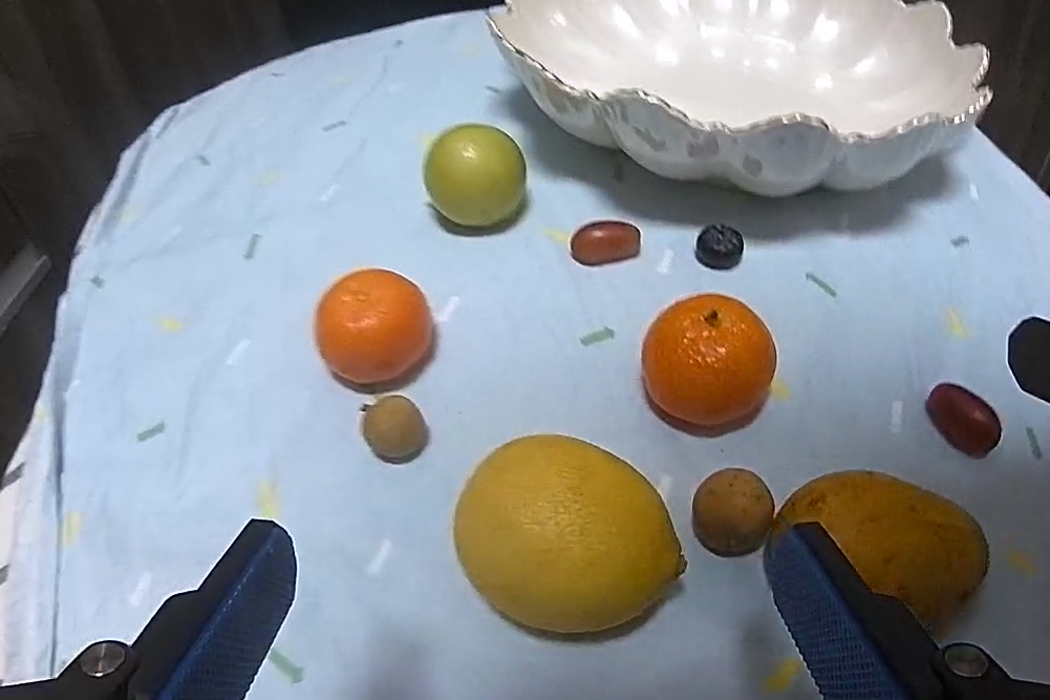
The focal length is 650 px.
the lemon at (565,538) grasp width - 5.9 cm
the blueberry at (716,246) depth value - 27.0 cm
